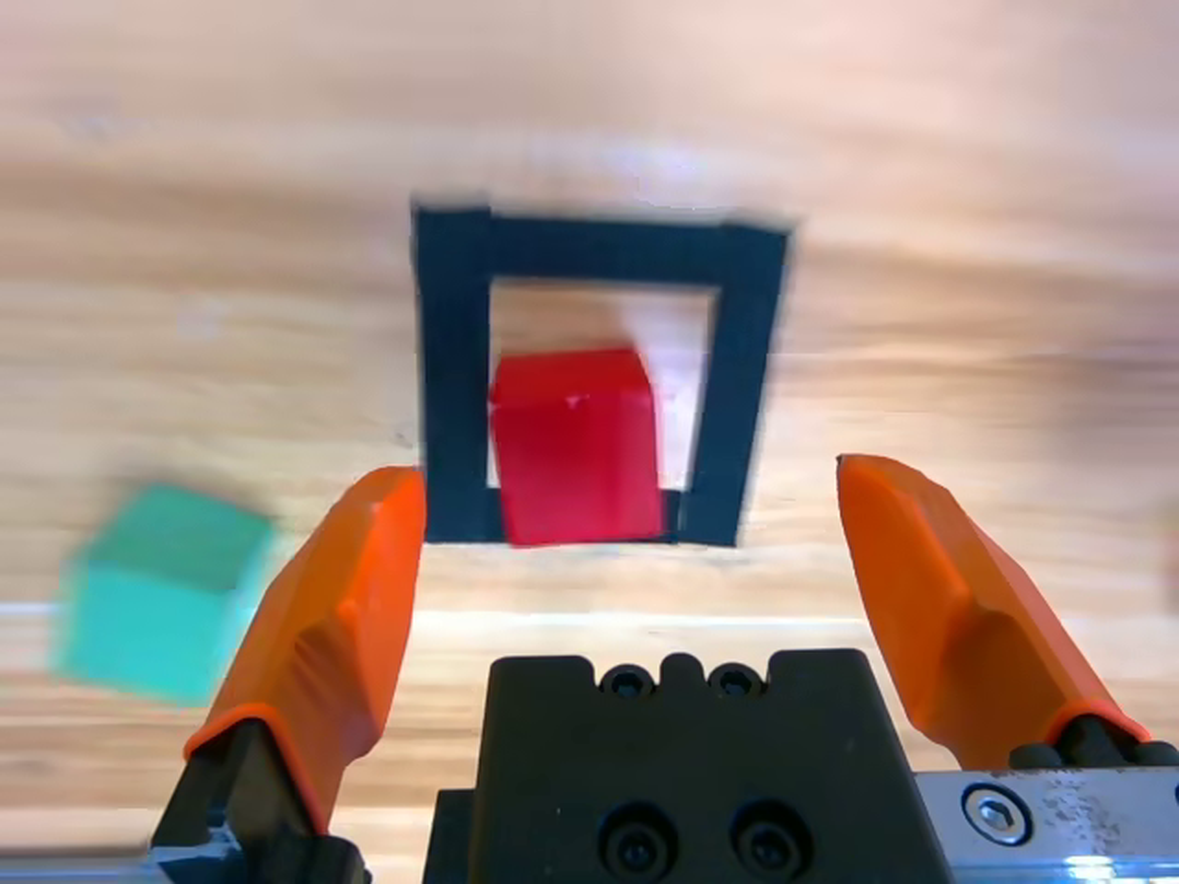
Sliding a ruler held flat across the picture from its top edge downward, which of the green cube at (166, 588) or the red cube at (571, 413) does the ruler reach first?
the red cube
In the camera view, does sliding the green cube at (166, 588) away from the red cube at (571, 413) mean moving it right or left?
left
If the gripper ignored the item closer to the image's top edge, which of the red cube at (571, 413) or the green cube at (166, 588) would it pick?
the green cube
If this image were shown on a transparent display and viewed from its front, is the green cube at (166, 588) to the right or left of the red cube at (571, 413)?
left
